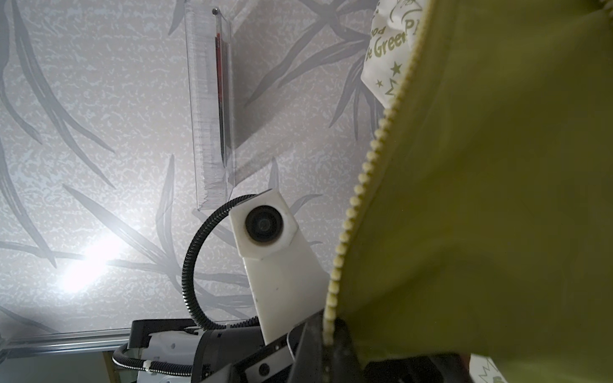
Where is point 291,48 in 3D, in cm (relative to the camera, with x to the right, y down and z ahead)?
(-3.3, -29.2, 59.6)

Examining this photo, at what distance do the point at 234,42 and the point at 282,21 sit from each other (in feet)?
0.360

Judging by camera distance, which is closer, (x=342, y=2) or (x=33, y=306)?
(x=342, y=2)

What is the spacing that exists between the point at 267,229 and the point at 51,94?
27.31 inches

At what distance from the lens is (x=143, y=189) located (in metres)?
0.679

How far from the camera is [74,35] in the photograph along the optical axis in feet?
1.860

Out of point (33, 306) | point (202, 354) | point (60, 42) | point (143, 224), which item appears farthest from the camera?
point (33, 306)

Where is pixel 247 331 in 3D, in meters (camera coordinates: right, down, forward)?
(-0.048, 0.106, 0.243)

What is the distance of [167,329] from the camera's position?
372 mm

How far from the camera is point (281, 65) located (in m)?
0.607

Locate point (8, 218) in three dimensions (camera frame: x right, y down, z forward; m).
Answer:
(-0.666, 0.053, 0.678)

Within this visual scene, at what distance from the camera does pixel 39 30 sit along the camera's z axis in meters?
0.561

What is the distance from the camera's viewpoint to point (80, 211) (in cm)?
68.5

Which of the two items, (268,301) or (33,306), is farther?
(33,306)

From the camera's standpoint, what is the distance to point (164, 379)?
1.103 ft

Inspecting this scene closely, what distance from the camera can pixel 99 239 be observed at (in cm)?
70.9

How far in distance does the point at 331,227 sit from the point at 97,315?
0.633m

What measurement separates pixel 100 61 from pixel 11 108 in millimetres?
204

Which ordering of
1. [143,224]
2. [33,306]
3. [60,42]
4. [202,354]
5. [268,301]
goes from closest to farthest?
[268,301], [202,354], [60,42], [143,224], [33,306]

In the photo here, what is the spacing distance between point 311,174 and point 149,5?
467 millimetres

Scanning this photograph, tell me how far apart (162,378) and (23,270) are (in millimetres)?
639

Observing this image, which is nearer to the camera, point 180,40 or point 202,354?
point 202,354

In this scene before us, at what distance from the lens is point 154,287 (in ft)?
2.504
